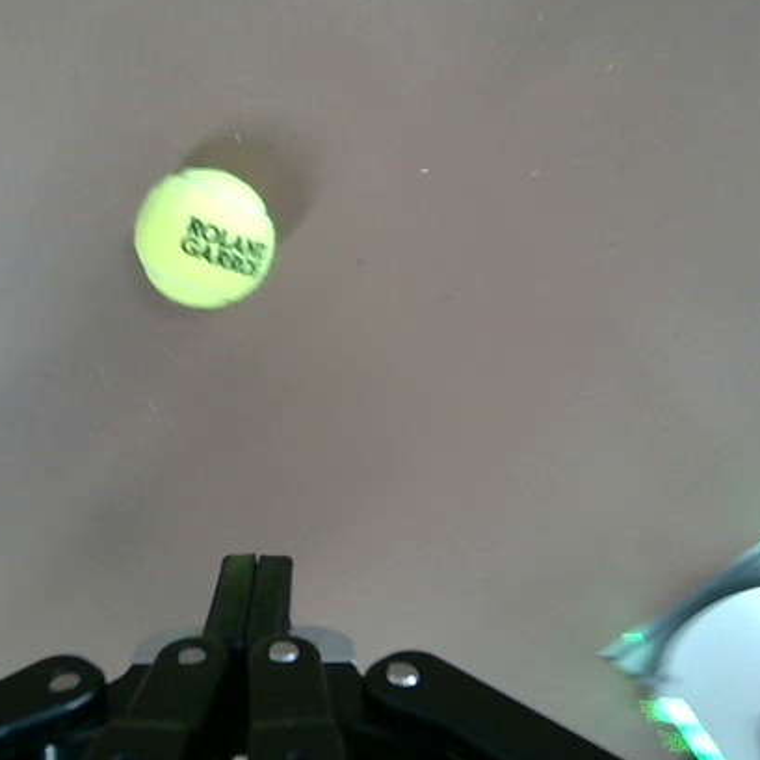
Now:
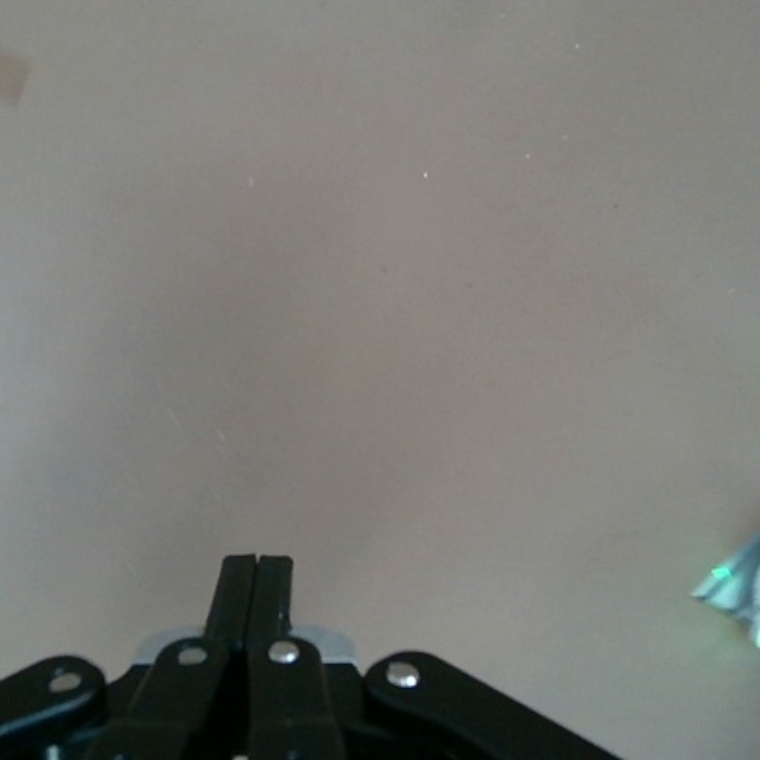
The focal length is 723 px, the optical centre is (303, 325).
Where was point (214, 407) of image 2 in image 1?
[150, 373]
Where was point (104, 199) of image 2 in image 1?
[73, 122]
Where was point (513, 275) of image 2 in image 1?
[493, 295]
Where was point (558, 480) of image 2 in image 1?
[493, 515]
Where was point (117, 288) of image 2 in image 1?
[69, 223]
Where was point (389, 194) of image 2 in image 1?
[382, 181]
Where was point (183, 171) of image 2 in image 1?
[165, 109]
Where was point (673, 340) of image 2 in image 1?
[639, 395]
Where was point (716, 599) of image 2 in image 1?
[623, 662]
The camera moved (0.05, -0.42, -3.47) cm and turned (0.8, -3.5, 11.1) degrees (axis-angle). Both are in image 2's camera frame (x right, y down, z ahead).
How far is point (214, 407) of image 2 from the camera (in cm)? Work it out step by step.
Match in image 1: (150, 373)
Lens distortion: small
With the camera's turn undone = (150, 373) rotated by (-0.8, 3.5, -11.1) degrees = (208, 407)
Shift in x = 208 − 214 = -6 px, too small to triangulate
Estimated depth ≈ 46.8 cm
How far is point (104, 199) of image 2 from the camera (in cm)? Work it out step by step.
Match in image 1: (73, 122)
Lens distortion: small
With the camera's turn undone = (73, 122) rotated by (-0.8, 3.5, -11.1) degrees = (88, 179)
Shift in y = 179 − 199 = -20 px
Pixels from centre = 179 − 325 = -146 px
Depth = (focal length × move down − pixels from centre × move ahead) ÷ shift = (723 × (-0.42) − (-146) × (-3.47)) ÷ (-20) = (-303.66 − 506.62) ÷ (-20) = -810.28 ÷ (-20) = 40.5 cm
